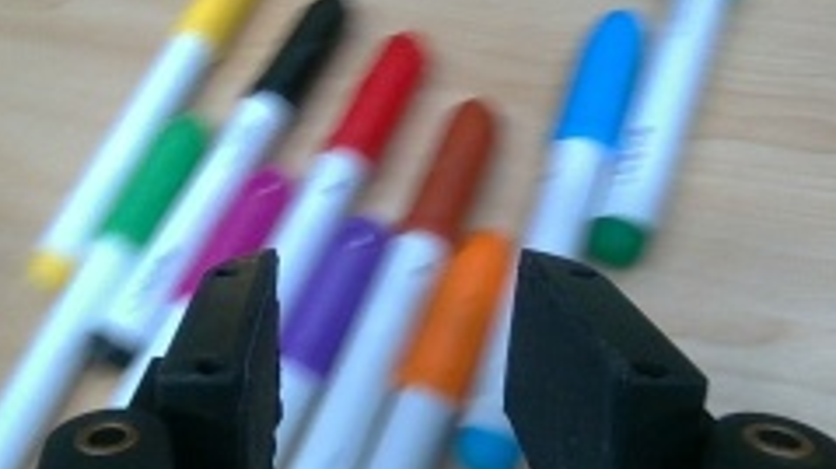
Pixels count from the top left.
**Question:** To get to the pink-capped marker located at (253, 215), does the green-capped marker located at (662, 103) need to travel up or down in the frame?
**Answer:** Down.

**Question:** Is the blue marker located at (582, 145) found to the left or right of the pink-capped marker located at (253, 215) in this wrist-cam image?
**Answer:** Right.

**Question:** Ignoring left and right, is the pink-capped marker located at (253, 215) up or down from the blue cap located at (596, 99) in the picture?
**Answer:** Down.

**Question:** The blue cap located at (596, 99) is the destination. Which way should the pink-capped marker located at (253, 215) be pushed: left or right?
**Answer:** Right.

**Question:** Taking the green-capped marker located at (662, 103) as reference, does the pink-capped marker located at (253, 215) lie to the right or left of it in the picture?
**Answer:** Left.

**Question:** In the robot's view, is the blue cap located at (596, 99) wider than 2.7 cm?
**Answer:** No.

